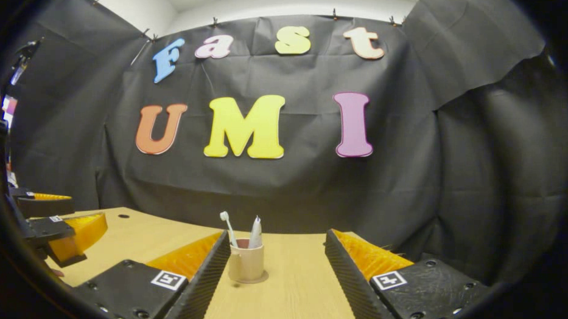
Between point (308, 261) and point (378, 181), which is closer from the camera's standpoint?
point (308, 261)

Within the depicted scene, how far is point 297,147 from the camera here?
0.812 metres

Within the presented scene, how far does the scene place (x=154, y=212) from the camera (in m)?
0.794

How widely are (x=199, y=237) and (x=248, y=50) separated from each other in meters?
1.115

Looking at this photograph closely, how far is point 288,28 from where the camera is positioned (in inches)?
37.29

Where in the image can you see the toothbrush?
(224,216)

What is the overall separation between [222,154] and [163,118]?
0.452 m

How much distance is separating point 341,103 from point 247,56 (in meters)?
0.621

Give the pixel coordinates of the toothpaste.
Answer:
(255,232)

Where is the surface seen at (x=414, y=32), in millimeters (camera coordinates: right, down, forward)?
(834, -889, 751)

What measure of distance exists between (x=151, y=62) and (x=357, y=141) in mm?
1485

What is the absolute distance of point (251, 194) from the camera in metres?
0.790

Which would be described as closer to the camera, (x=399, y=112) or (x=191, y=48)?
(x=399, y=112)

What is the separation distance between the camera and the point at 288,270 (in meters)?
0.443

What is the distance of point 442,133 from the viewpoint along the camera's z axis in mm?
667

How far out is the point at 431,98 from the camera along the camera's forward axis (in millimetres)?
729

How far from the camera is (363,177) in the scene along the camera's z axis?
75.7cm

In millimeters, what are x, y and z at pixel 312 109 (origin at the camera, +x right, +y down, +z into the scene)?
(125, -249, 832)

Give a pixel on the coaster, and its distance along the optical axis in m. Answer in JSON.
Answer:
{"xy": [263, 277], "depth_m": 0.402}
